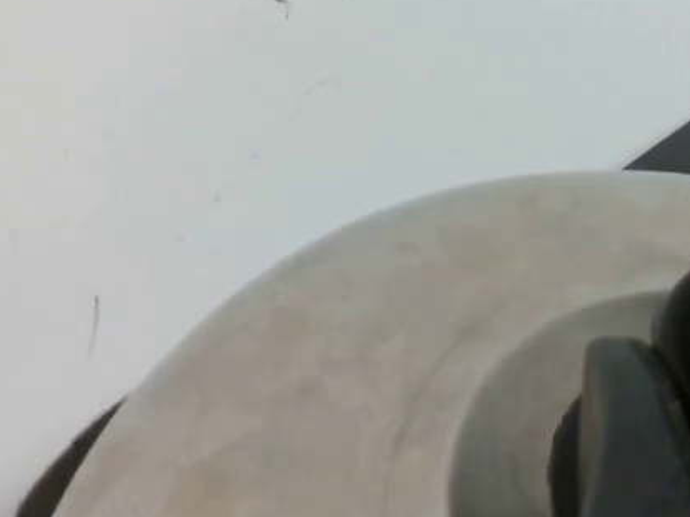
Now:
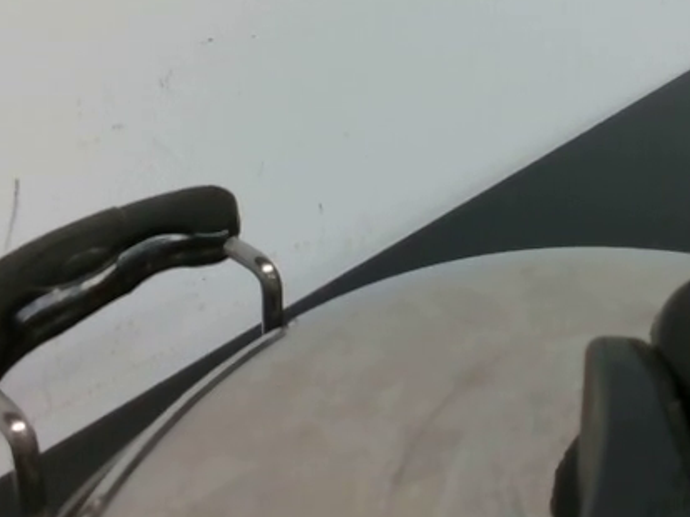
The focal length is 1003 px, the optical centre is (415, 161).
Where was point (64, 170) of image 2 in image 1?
[134, 283]
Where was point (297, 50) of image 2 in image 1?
[331, 153]
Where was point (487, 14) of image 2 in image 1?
[502, 94]
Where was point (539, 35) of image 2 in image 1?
[552, 104]
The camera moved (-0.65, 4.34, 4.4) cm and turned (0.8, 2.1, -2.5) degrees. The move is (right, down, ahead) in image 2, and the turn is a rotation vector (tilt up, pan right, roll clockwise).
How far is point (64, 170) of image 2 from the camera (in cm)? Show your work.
Match in image 1: (134, 283)
Lens distortion: small
Corrected for the turn = (134, 283) rotated by (-0.8, -2.1, 2.5) degrees = (88, 285)
Disparity in y = 285 − 170 = 115 px
Pixels from centre = 285 − 161 = 124 px
Depth = (focal length × move down − pixels from centre × move ahead) / disparity = (1003 × 4.34 − 124 × 4.4) / 115 = (4353.02 − 545.6) / 115 = 3807.42 / 115 = 33.1 cm
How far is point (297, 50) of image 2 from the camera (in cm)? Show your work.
Match in image 1: (331, 153)
Lens distortion: small
Corrected for the turn = (331, 153) rotated by (-0.8, -2.1, 2.5) degrees = (294, 163)
Disparity in y = 163 − 50 = 113 px
Pixels from centre = 163 − 161 = 2 px
Depth = (focal length × move down − pixels from centre × move ahead) / disparity = (1003 × 4.34 − 2 × 4.4) / 113 = (4353.02 − 8.8) / 113 = 4344.22 / 113 = 38.4 cm
